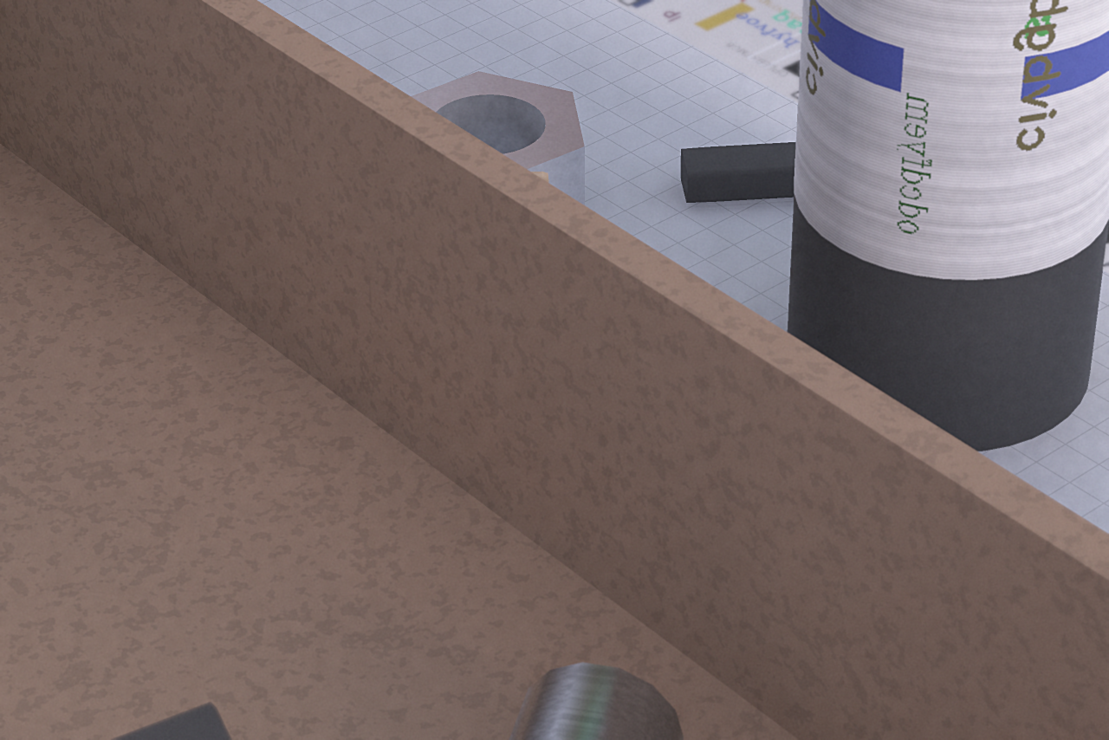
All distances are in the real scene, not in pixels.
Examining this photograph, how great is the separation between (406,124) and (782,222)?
0.13 meters

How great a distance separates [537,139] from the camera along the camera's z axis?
613 mm

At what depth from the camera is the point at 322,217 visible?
54.8 cm

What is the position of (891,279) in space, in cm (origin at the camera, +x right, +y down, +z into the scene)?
(6.2, -1.7, 54.0)

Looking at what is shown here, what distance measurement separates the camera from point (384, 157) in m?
0.52

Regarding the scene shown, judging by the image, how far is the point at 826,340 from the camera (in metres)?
0.56

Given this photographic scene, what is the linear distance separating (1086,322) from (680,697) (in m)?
0.12

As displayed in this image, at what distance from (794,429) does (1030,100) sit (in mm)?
92

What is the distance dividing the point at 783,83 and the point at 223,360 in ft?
5.15

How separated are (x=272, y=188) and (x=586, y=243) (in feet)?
0.32

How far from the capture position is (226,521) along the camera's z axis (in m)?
0.54

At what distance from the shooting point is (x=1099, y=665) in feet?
1.39

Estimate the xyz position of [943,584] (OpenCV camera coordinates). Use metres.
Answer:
(0.059, 0.032, 0.444)

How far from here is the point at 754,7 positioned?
2.21 m

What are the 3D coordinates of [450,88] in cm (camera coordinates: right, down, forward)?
(-2.2, -6.0, 63.0)

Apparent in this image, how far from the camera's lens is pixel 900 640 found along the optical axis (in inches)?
18.04

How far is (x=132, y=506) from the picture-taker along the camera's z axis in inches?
21.40
